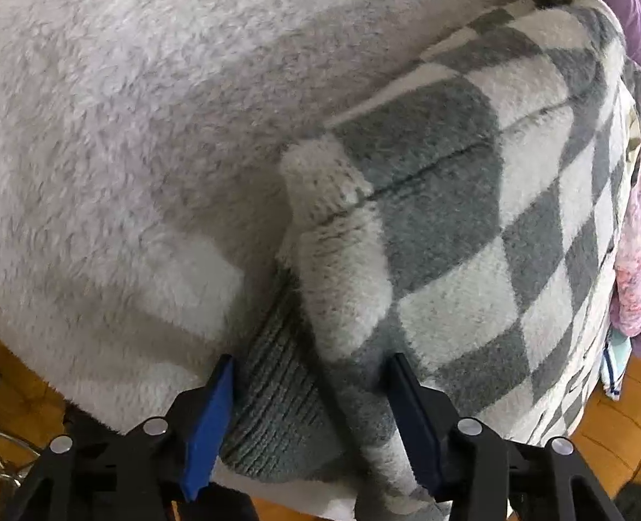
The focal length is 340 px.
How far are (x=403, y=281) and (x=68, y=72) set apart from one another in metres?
0.119

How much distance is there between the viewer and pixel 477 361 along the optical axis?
12.9 cm

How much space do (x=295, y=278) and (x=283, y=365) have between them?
0.030 metres

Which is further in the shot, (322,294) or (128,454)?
(322,294)

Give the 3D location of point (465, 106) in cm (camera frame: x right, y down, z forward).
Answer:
(4.6, -4.9, 9.2)

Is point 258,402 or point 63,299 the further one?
point 258,402

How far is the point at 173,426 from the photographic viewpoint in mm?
72

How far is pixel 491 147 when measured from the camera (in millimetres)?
99

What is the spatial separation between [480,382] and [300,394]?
0.084 meters

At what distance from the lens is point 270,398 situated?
10.8cm

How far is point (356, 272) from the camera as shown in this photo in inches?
3.73

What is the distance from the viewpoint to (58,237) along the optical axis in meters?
0.075

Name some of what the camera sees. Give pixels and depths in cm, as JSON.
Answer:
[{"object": "grey-and-white checkered knit sweater", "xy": [492, 233], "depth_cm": 11.1}, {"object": "fluffy white blanket", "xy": [121, 107], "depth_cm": 7.4}]

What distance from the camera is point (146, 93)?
0.076 meters

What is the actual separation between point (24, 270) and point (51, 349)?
0.090 feet

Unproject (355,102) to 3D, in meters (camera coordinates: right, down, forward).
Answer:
(0.012, -0.055, 0.108)

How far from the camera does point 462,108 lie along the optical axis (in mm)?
92

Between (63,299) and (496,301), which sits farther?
(496,301)
